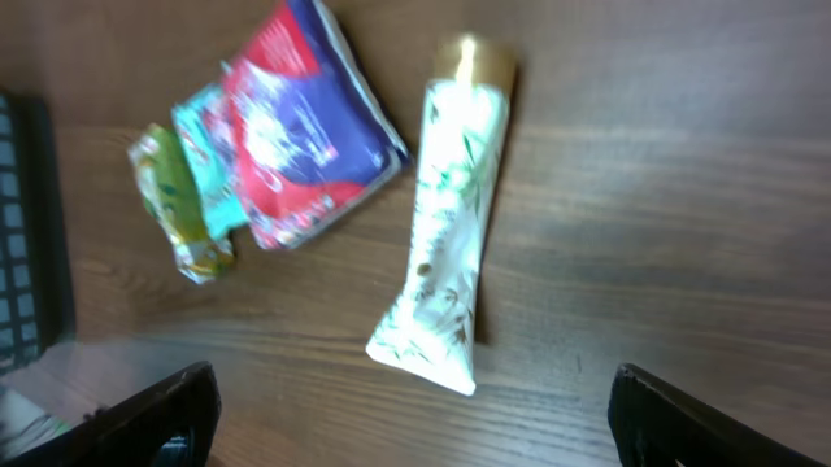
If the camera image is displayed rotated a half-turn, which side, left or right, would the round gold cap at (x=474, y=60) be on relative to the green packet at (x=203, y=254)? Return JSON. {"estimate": "left"}
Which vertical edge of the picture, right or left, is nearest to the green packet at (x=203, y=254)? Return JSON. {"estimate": "left"}
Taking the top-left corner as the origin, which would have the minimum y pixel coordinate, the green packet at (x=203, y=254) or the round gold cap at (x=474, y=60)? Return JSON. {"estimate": "the round gold cap"}
